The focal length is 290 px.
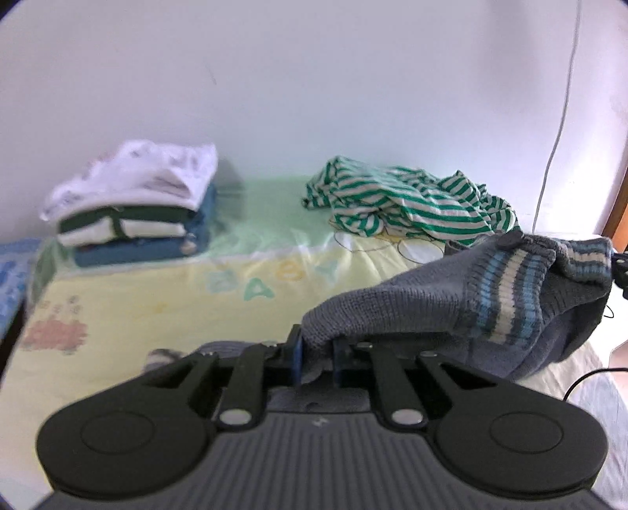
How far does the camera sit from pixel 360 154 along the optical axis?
0.556 meters

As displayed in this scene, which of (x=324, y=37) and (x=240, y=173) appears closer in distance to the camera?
(x=324, y=37)

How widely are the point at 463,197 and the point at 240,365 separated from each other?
0.474 meters

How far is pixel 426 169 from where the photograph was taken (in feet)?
1.946

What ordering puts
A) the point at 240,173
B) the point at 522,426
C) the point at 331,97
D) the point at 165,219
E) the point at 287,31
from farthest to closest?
1. the point at 240,173
2. the point at 331,97
3. the point at 287,31
4. the point at 165,219
5. the point at 522,426

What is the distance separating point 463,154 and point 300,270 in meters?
0.476

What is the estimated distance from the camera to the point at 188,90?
421 mm

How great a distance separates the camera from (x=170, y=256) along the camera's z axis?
14.57 inches

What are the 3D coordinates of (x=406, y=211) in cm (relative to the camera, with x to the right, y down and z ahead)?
(12.1, -7.3, 41.0)

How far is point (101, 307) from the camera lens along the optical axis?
0.969 feet

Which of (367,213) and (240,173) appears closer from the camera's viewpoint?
(367,213)

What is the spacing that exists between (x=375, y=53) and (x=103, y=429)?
584 mm

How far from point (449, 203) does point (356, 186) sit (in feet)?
0.490

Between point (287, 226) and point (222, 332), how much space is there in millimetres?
213

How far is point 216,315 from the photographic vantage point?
30.6 centimetres

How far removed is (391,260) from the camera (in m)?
0.392

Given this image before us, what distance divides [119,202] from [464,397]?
1.320 ft

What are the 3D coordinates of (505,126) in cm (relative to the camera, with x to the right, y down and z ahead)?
(42.8, -31.7, 53.7)

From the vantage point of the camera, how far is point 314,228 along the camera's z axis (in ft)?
1.462

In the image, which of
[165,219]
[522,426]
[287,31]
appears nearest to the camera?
[522,426]

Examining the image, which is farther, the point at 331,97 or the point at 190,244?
the point at 331,97

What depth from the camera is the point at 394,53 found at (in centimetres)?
43.0

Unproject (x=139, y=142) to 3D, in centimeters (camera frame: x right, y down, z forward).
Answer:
(-30.2, -19.6, 38.3)
